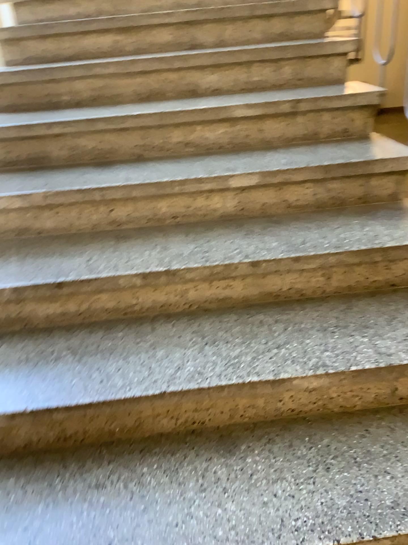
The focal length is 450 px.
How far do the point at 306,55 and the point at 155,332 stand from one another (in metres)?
1.34

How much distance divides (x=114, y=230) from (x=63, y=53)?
108cm

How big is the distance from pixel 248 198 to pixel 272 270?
0.33 metres

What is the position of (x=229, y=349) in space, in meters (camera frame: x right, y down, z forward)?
(0.07, 0.22, 1.18)

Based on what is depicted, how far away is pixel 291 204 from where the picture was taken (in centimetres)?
156

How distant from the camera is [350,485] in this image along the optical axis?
39.0 inches

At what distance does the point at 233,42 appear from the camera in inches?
82.4

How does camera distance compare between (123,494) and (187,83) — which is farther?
(187,83)

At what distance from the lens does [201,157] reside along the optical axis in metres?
1.70

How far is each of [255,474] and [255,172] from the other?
912 millimetres

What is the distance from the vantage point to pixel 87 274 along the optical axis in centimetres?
128

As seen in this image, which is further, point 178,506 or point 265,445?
point 265,445

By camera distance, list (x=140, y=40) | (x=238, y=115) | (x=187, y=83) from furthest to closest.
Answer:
1. (x=140, y=40)
2. (x=187, y=83)
3. (x=238, y=115)

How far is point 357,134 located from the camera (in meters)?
1.73

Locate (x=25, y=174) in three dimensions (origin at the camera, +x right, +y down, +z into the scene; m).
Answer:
(-0.65, -0.33, 1.65)

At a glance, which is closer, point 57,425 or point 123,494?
point 123,494

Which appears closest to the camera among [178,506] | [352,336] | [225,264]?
[178,506]

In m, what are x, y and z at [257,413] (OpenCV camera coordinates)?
(0.14, 0.38, 1.17)

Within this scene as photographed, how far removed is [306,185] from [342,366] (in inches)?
26.6

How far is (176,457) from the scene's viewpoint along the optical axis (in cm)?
109

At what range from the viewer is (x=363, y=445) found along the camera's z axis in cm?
108

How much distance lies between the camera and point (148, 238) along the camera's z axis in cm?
146

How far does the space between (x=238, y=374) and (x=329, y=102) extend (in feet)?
3.67
